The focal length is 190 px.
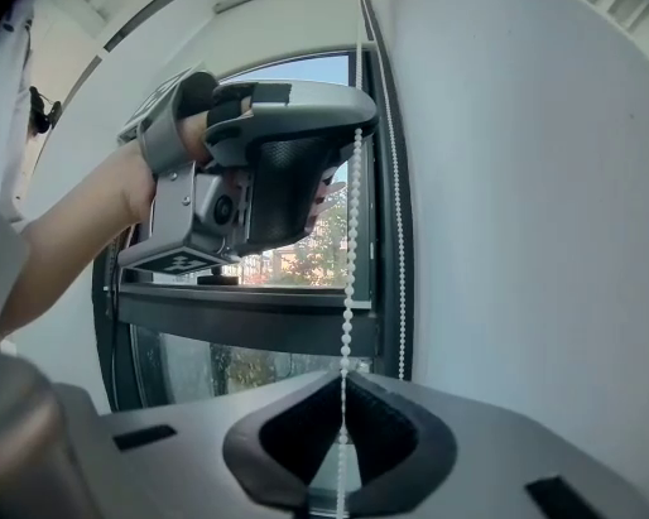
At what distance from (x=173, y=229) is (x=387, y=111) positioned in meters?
0.319

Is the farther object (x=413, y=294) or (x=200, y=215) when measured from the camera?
(x=413, y=294)

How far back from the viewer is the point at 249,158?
0.393 feet

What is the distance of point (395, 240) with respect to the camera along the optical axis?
221 millimetres

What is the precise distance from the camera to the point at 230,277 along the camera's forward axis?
1.369 feet

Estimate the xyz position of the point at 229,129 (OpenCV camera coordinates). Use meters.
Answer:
(-0.056, -0.075, 0.096)

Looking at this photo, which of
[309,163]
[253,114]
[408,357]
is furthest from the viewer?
[408,357]

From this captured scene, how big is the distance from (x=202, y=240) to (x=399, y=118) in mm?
307

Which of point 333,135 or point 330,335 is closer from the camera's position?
point 333,135

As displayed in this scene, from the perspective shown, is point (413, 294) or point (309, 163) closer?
point (309, 163)

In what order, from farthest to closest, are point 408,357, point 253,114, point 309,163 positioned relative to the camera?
1. point 408,357
2. point 309,163
3. point 253,114

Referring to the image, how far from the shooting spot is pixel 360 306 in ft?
0.820

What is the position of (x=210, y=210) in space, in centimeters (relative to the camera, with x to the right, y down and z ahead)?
(-6.4, -2.8, 10.0)

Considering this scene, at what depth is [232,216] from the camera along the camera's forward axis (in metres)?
0.117

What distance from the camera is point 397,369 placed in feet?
0.650

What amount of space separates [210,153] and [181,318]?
34.4 centimetres

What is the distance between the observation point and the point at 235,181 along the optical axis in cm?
12.8

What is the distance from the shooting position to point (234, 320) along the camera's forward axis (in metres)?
0.295

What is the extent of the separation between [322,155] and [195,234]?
3.69 inches

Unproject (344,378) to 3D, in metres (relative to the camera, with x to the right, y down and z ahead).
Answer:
(0.009, 0.063, 0.089)

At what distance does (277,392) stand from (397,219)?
219 mm

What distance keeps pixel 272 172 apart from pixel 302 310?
199mm

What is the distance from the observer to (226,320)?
298 millimetres
